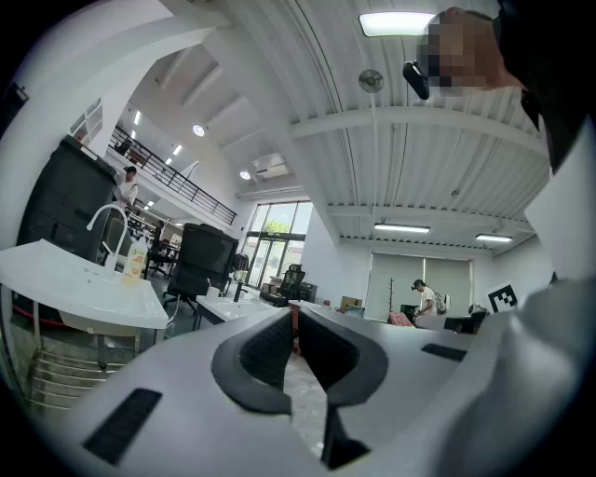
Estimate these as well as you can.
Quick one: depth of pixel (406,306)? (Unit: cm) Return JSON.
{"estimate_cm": 294.9}
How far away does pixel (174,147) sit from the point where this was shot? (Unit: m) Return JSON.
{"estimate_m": 4.126}
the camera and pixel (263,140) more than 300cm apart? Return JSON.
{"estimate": true}
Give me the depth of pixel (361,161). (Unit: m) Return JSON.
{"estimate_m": 1.774}
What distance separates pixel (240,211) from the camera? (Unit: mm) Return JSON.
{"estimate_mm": 7475}
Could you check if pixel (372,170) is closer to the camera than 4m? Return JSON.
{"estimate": true}
